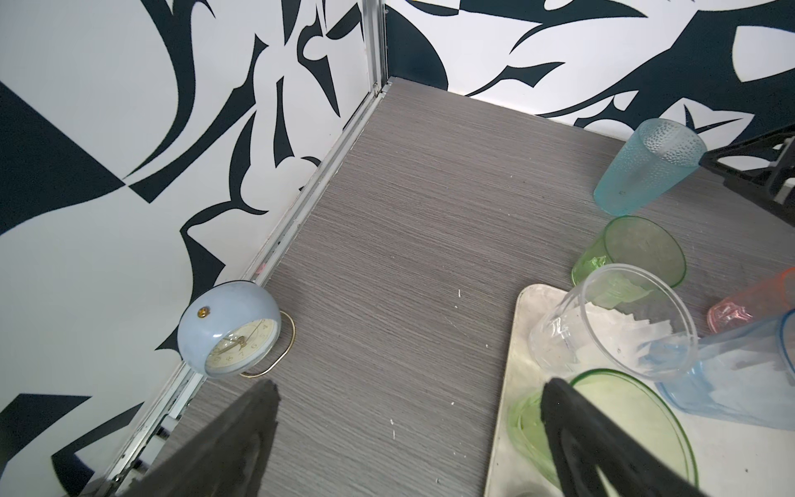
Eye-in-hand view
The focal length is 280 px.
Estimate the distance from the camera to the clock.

about 25.4 cm

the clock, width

about 8.8 cm

